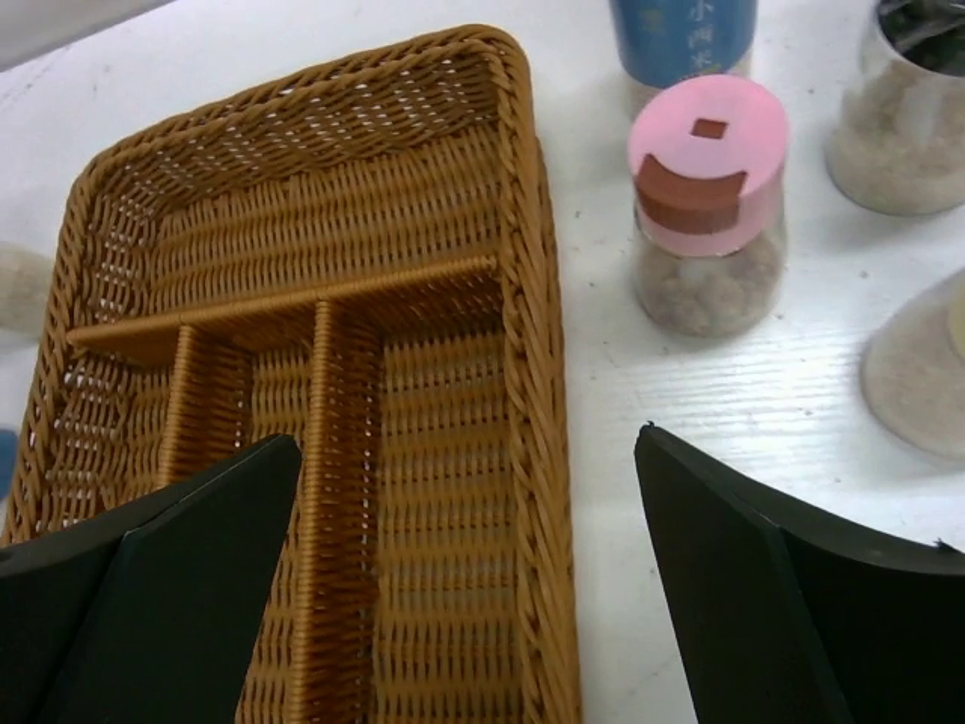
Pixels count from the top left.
Q1. In the left-right direction, how far is the wicker tray at pixel (312, 257) from the fingers? Roughly is fine.
A1. For the wicker tray at pixel (312, 257): 9 cm to the left.

Q2. Give the along-axis distance from the fingertip plane to the wicker tray at pixel (312, 257). Roughly is fine.
A2. About 19 cm along the axis.

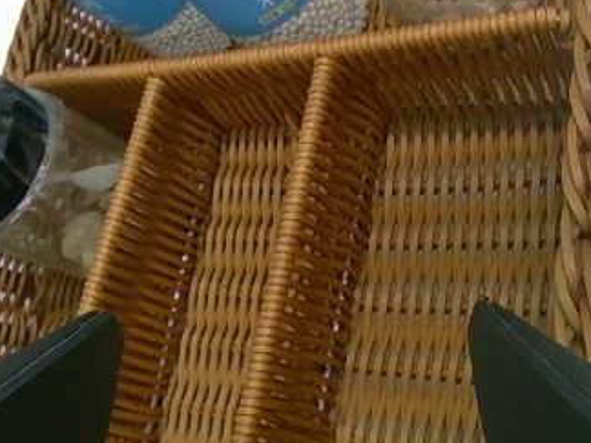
Q3. Give the along-axis distance from the fingertip plane to the wicker tray at pixel (323, 197). Roughly is fine.
A3. About 9 cm along the axis.

